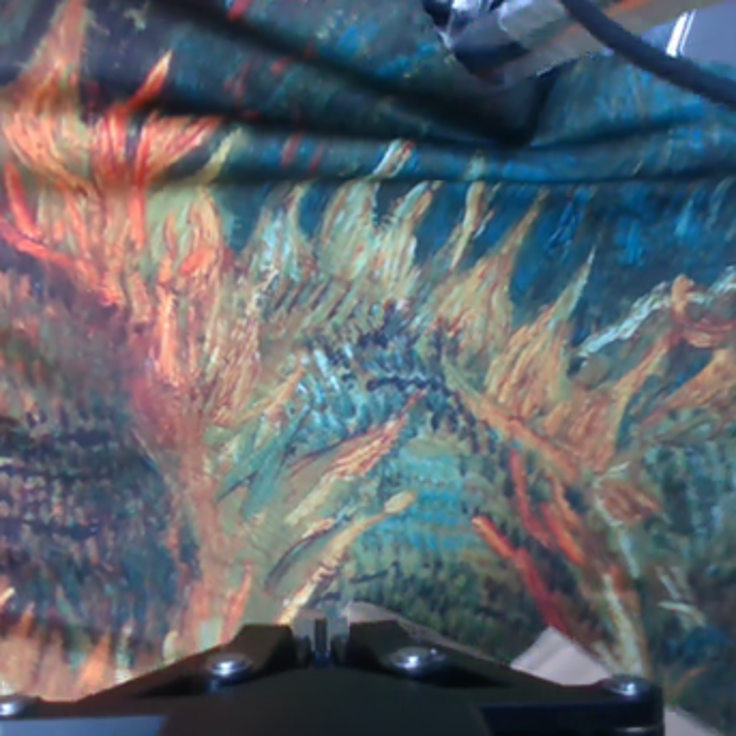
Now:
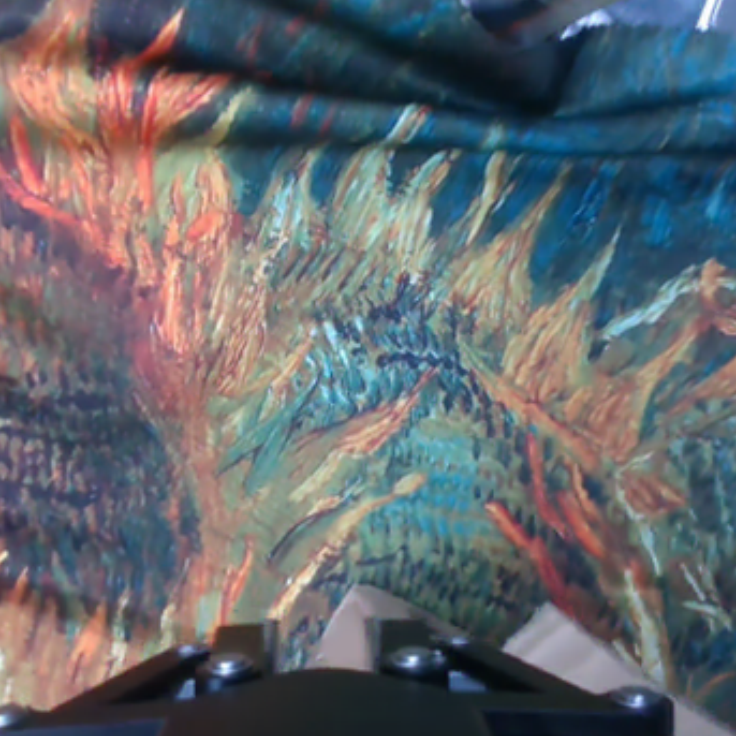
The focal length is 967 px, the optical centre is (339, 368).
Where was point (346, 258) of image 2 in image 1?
[335, 288]
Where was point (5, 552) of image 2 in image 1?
[10, 589]
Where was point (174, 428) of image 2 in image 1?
[172, 459]
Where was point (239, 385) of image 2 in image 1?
[234, 414]
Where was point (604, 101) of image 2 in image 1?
[578, 129]
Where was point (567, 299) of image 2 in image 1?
[546, 319]
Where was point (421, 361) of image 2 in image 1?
[408, 384]
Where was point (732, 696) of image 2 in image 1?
[705, 689]
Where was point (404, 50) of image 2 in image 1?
[388, 88]
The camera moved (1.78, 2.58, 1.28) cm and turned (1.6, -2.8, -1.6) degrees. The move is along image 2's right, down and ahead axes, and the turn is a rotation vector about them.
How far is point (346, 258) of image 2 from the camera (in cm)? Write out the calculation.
Same point in image 1: (335, 288)
Lens distortion: small
Corrected for the turn = (335, 288) rotated by (-1.6, 2.8, 1.6) degrees = (384, 316)
Disparity in y = 316 - 258 = 58 px
Pixels from centre = 316 - 368 = -52 px
Depth = (focal length * move down - pixels from centre * move ahead) / disparity = (967 * 2.58 - (-52) * 1.28) / 58 = (2494.86 - (-66.56)) / 58 = 2561.42 / 58 = 44.2 cm
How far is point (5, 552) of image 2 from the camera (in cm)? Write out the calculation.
Same point in image 1: (10, 589)
Lens distortion: small
Corrected for the turn = (10, 589) rotated by (-1.6, 2.8, 1.6) degrees = (54, 605)
Disparity in y = 605 - 552 = 53 px
Pixels from centre = 605 - 368 = 237 px
Depth = (focal length * move down - pixels from centre * move ahead) / disparity = (967 * 2.58 - 237 * 1.28) / 53 = (2494.86 - 303.36) / 53 = 2191.5 / 53 = 41.3 cm
